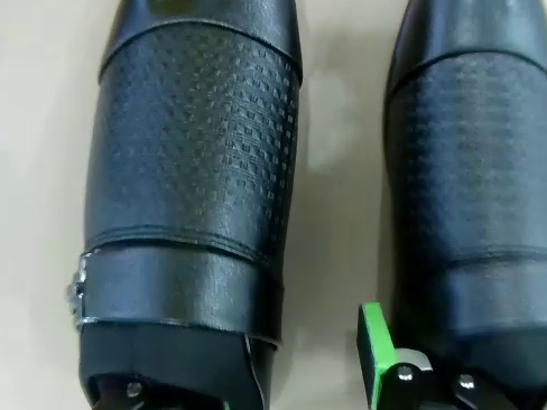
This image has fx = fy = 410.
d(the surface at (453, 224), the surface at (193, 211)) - 8 centimeters
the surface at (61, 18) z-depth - 17 centimeters
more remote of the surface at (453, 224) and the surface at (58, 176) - the surface at (58, 176)
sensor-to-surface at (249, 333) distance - 11 centimeters
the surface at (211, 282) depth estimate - 11 centimeters
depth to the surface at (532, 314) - 11 centimeters
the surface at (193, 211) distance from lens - 12 centimeters
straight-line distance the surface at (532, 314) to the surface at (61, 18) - 23 centimeters
